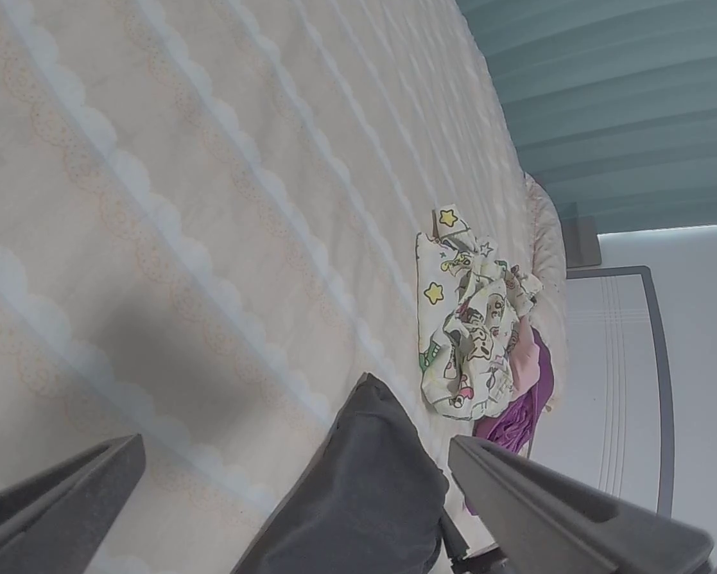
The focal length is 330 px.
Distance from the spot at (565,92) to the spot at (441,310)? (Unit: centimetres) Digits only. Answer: 137.8
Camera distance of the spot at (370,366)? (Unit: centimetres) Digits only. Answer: 29.0
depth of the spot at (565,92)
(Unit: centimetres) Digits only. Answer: 116.6
